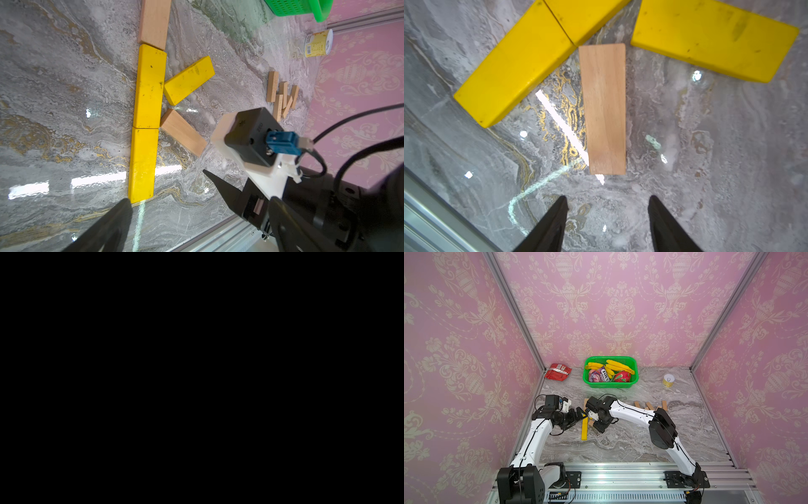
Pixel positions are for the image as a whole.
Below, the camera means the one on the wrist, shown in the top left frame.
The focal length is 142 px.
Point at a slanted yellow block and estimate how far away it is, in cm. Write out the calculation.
Pixel: (188, 79)
Opposite edges: (183, 70), (195, 89)
Apparent size = √((195 − 183)² + (89 − 70)²) = 22 px
Physical size ≈ 3.1 cm
Depth = focal length × physical size ÷ apparent size = 142 × 3.1 ÷ 22 = 20.0 cm
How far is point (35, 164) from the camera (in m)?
0.130
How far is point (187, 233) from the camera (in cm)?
27.5
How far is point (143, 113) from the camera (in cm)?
16.9
